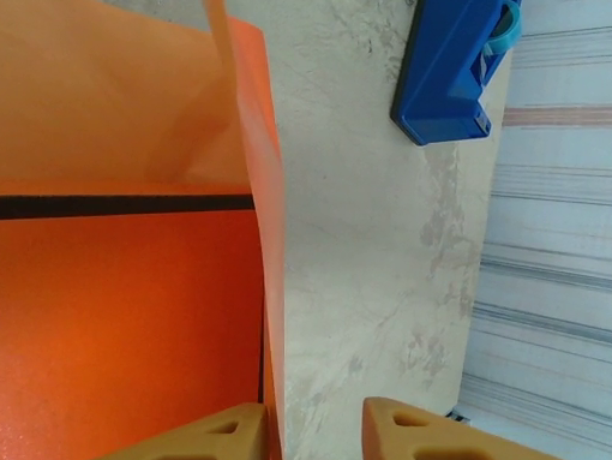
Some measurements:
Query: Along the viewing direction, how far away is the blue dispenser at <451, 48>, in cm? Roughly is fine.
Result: Approximately 37 centimetres
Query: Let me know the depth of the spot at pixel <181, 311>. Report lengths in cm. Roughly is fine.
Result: Approximately 15 centimetres
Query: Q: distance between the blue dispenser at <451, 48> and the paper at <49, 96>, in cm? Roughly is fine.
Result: Approximately 30 centimetres
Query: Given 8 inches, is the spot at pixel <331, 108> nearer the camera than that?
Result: No
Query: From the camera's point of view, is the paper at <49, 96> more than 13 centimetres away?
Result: Yes
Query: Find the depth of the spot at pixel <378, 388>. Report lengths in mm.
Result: Approximately 442 millimetres
